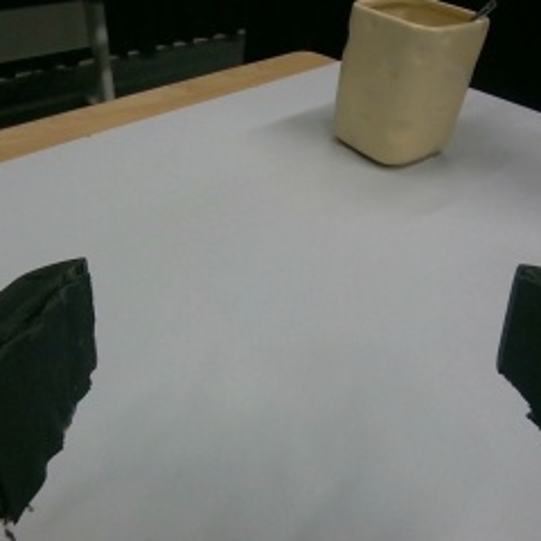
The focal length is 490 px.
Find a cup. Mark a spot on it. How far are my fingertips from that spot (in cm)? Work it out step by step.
Where the fingertips would meet: at (294, 303), depth ≈ 11.4 cm
Cup: at (409, 77), depth ≈ 35.3 cm
Forward = object depth - fingertip depth = 35.3 - 11.4 = 23.9 cm
Right of the fingertips ≈ 10.4 cm
Down from the fingertips ≈ -14.8 cm
Straight-line distance = sqrt(forward^2 + right^2 + down^2) = sqrt(23.9^2 + 10.4^2 + (-14.8)^2) = 30.0 cm
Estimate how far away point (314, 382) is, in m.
0.240
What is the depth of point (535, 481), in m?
0.208
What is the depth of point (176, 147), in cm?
41.2
